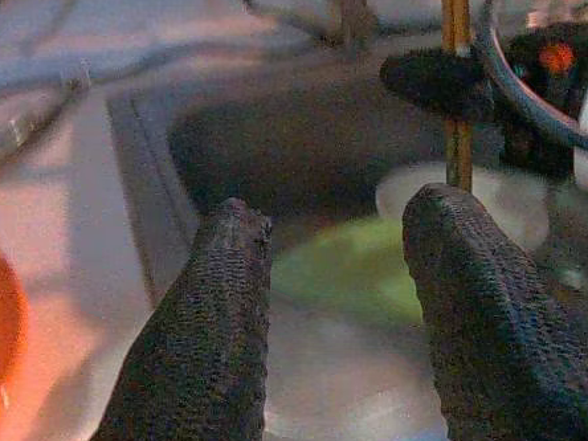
### how much deeper in the frame is the green plate at [352, 262] than the spot at [150, 178]
I need it in metres. A rough figure will do.
0.12 m

### what depth is the spot at [411, 66] at
I need it in metres. A rough figure will do.
0.23 m

### Where along the depth axis is the spot at [252, 289], counting from the camera? I need it in metres. A rough figure will do.
0.08 m

### What's the spatial distance between the spot at [473, 84] and the green plate at [352, 262]? I need it in metres. A rough figure will do.
0.25 m

